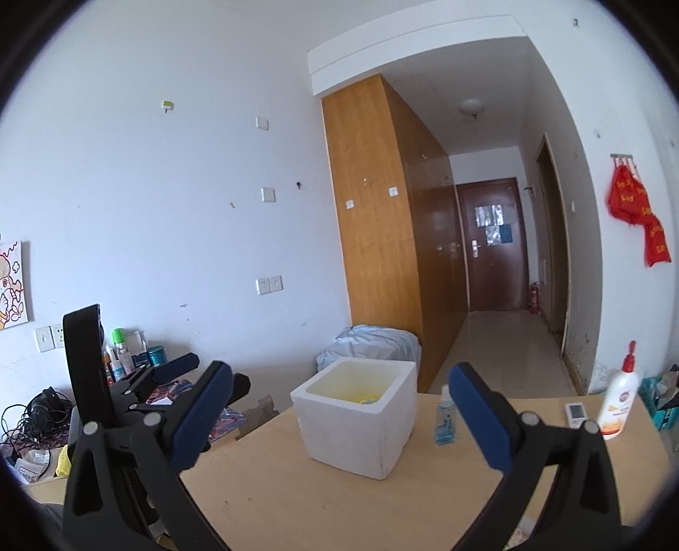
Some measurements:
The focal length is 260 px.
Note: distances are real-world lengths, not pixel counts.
- dist the point at (323, 233) to the point at (486, 283): 9.7 ft
- measured depth of the point at (406, 162): 5.6 ft
- the point at (323, 233) depth value: 6.0 ft
- real distance the point at (267, 295) to the point at (190, 416): 4.5 ft
- est. distance the point at (406, 162) to the point at (494, 165): 8.4 ft
